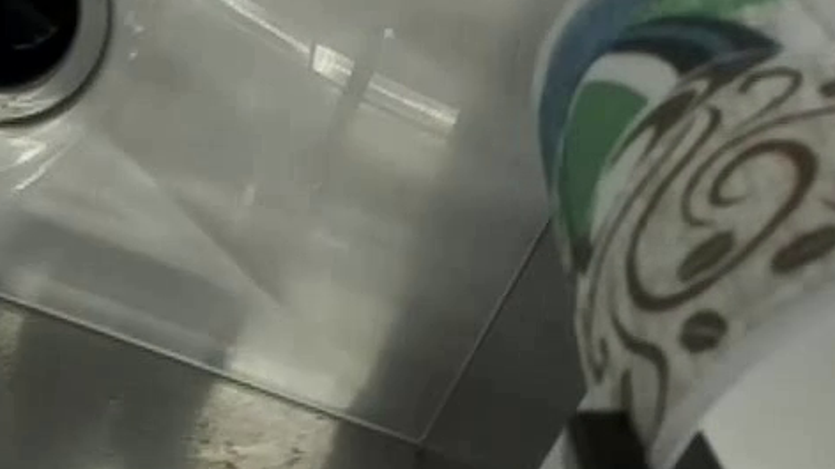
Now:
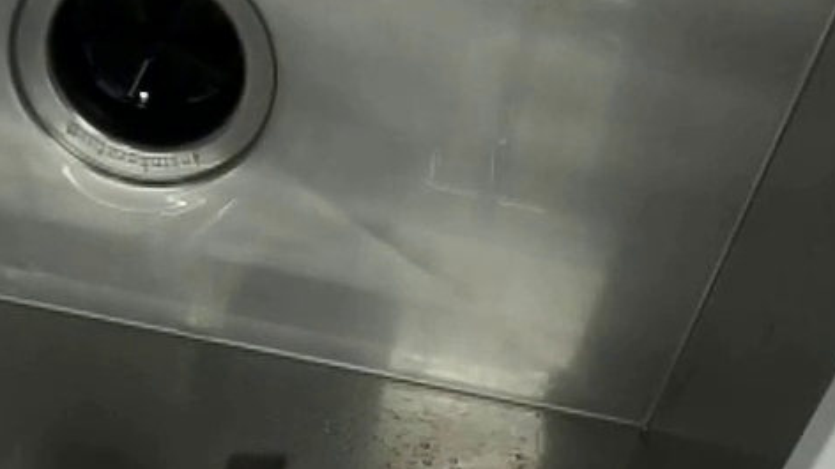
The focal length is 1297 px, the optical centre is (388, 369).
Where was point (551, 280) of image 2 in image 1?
[355, 286]
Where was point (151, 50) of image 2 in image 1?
out of view
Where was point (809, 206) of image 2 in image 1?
hidden
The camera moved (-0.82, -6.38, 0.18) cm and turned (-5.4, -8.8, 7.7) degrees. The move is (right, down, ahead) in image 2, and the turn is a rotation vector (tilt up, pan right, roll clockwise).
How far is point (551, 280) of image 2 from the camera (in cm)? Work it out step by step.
Same point in image 1: (355, 286)
Lens distortion: small
Corrected for the turn = (355, 286) rotated by (5.4, 8.8, -7.7) degrees = (536, 153)
Disparity in y = 153 - 280 = -127 px
Pixels from centre = 153 - 369 = -216 px
Depth = (focal length * move down - pixels from centre * move ahead) / disparity = (1297 * (-6.38) - (-216) * 0.18) / (-127) = (-8274.86 - (-38.88)) / (-127) = -8235.98 / (-127) = 64.9 cm
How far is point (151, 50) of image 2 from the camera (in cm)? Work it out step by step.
Same point in image 1: out of view, so can't triangulate
Depth ≈ 58.5 cm
